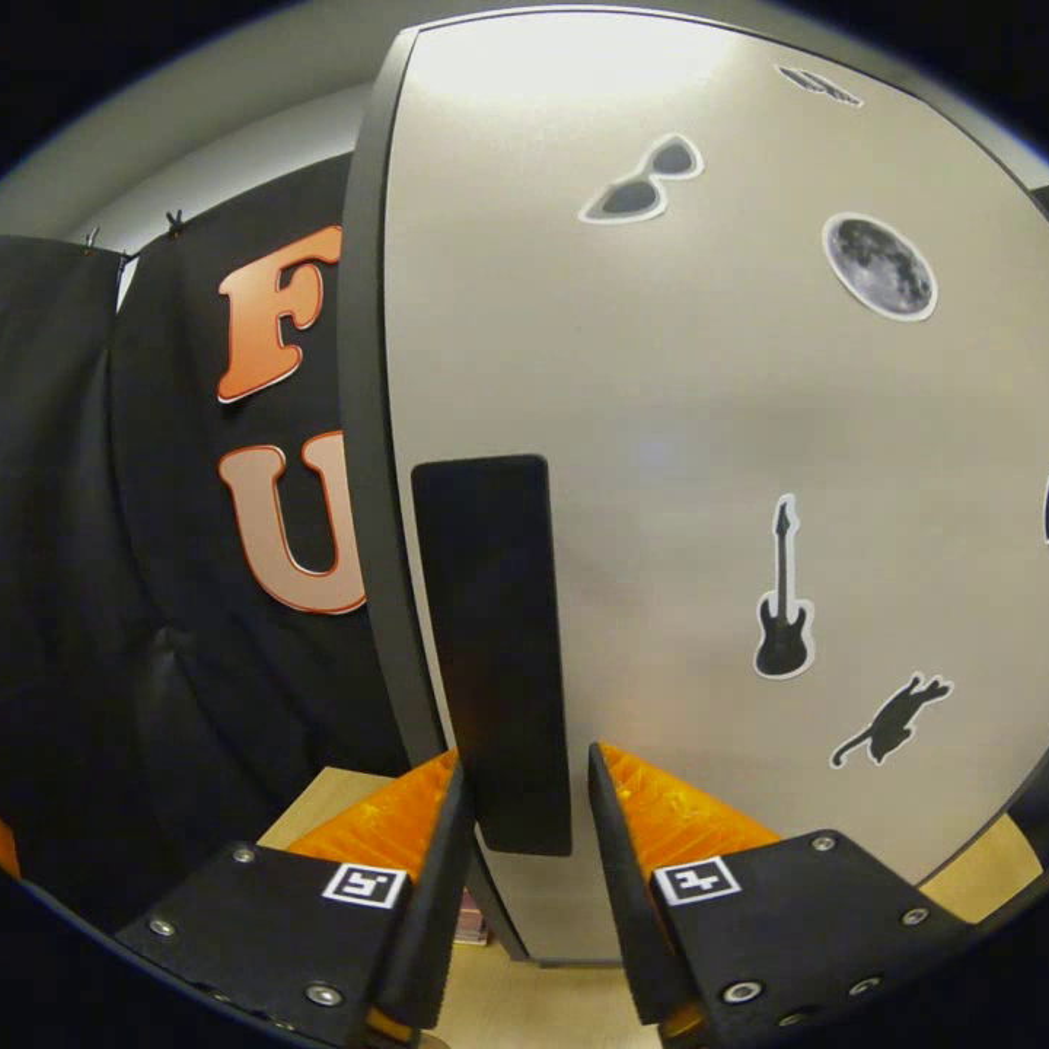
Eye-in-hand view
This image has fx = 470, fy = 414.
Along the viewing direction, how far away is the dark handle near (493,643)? Approximately 11.2 cm.
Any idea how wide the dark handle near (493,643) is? Approximately 3.1 cm.
